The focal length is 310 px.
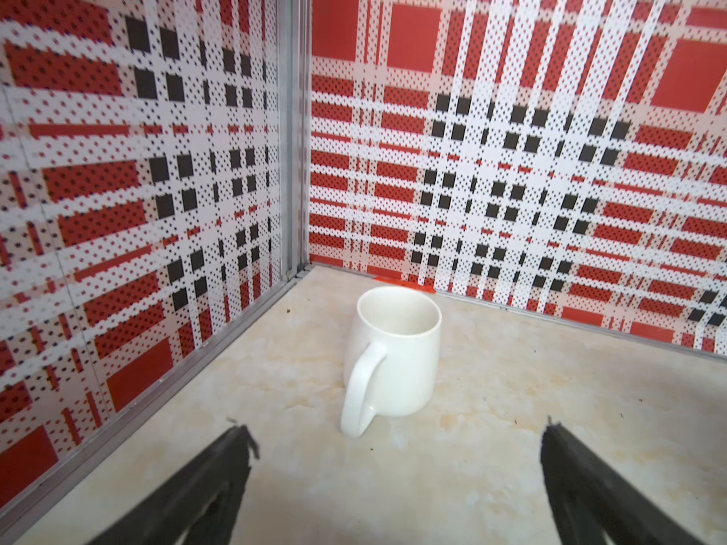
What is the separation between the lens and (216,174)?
385 mm

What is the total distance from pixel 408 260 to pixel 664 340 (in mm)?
463

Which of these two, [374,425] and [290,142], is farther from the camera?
[290,142]

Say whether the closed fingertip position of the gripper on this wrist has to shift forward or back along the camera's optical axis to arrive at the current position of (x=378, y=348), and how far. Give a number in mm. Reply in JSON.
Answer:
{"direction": "forward", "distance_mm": 154}

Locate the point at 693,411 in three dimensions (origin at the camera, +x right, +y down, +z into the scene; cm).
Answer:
(38.1, 15.0, 31.7)

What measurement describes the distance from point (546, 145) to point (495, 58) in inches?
5.30

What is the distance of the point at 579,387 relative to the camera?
339 millimetres

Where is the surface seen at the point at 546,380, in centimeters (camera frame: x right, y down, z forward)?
(21.7, 12.0, 34.3)

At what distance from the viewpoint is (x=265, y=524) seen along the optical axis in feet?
0.694

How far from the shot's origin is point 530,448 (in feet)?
0.879

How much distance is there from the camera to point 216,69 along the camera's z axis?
353 millimetres

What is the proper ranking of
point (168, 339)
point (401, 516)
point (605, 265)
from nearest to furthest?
point (401, 516) → point (168, 339) → point (605, 265)

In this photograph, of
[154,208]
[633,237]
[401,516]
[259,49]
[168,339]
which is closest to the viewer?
[401,516]

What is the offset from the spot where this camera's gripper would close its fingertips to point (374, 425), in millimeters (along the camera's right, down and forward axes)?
(2, 80, 184)

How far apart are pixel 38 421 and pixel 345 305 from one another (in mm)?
295

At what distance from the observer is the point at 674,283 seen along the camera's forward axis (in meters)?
0.449

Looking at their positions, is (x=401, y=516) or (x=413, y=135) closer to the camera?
(x=401, y=516)

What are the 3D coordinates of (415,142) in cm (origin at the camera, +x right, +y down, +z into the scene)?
(8.4, -19.1, 47.3)

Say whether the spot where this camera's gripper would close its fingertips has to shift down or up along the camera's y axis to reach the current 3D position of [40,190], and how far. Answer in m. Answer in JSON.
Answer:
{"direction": "up", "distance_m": 0.103}

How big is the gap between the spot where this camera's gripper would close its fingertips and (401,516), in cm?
16.8

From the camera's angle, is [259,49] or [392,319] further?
[259,49]

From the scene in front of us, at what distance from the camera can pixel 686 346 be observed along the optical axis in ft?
1.544

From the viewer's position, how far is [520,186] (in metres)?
0.458

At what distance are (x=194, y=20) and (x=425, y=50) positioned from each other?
279 millimetres

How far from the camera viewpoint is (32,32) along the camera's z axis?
0.214m

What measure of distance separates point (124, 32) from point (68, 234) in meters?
0.155

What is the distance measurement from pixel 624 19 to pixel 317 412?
0.555 m
